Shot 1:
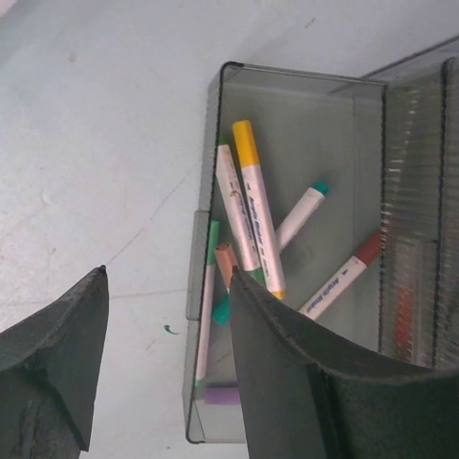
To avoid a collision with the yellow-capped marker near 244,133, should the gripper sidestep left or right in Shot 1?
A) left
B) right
A
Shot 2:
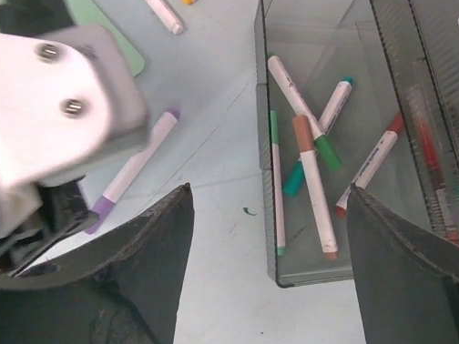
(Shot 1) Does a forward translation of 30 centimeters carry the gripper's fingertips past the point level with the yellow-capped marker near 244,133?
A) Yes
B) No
A
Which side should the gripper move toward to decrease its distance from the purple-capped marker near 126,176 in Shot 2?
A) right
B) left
B
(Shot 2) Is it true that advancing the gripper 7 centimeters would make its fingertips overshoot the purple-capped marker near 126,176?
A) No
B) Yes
A
